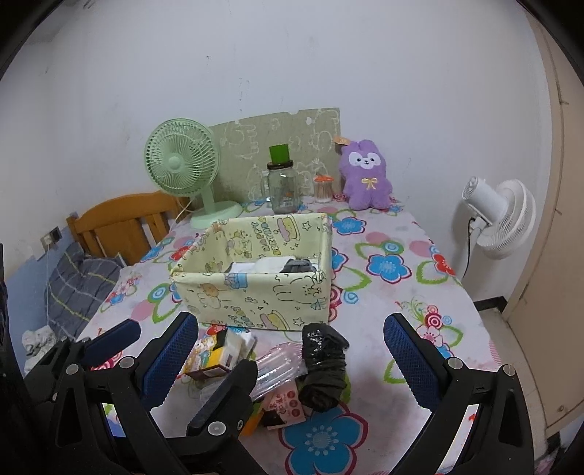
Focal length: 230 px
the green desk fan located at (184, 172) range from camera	0.489 metres
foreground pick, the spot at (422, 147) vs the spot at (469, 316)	the spot at (469, 316)
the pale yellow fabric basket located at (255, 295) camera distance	0.251 metres
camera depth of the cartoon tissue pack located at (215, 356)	0.204 metres
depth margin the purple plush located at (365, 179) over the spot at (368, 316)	0.268 metres
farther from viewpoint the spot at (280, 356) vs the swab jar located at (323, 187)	the swab jar located at (323, 187)
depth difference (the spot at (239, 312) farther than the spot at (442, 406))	0.227 metres
